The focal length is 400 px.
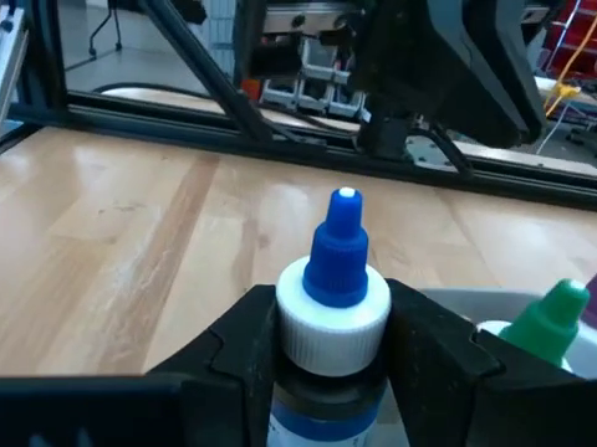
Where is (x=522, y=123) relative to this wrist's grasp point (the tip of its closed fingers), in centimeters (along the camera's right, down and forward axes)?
(8.0, -5.8, 4.8)

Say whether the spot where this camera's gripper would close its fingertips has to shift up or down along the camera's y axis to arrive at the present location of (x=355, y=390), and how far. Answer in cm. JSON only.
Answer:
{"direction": "down", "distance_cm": 2.0}

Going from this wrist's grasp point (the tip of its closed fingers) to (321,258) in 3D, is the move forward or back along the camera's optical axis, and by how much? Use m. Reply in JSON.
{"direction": "back", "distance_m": 0.022}

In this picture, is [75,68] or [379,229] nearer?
[379,229]

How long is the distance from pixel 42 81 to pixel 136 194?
0.568 ft

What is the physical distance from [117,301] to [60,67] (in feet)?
0.948

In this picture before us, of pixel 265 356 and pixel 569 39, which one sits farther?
pixel 569 39

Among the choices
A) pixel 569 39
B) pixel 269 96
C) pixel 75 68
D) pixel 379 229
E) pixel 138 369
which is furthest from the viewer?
pixel 569 39

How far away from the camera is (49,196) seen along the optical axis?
0.300 m

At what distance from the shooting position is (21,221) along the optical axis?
0.270m

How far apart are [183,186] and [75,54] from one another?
360.1 cm

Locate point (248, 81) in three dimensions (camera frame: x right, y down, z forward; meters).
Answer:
(-0.022, -0.063, 0.178)

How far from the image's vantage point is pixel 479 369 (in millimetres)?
61

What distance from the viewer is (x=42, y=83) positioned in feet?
1.262

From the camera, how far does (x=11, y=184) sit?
0.305 metres

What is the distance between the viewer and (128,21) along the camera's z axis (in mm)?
4064

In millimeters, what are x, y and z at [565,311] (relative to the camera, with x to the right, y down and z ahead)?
(60, 20, 92)

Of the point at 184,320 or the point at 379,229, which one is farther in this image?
the point at 379,229

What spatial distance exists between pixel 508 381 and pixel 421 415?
27 millimetres

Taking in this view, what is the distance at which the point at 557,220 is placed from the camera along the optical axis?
1.430 feet

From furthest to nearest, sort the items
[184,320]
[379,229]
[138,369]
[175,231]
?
[379,229] → [175,231] → [184,320] → [138,369]

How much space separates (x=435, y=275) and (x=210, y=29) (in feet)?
7.497

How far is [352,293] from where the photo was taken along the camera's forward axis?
88 millimetres

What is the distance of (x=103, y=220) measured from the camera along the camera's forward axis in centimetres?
28.9

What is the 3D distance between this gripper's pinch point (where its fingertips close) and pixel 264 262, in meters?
0.175

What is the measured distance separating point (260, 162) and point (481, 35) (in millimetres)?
276

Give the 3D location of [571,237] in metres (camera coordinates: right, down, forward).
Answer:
(0.272, 0.014, 0.403)
